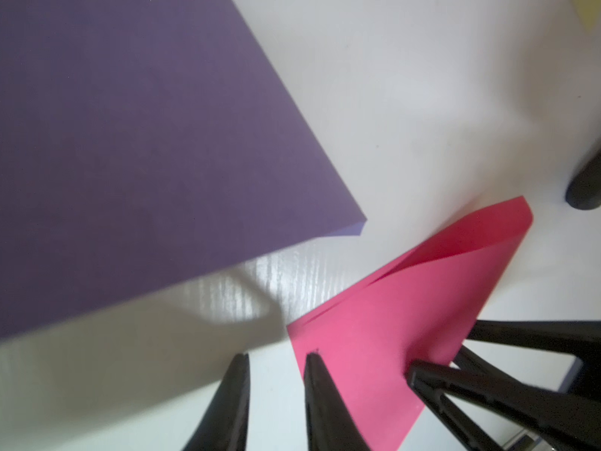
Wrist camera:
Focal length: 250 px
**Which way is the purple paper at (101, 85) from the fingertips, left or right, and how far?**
Looks like 0.042m to the left.

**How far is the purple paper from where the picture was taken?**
Looks like 0.060m.

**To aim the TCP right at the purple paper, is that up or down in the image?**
Move up in the image.

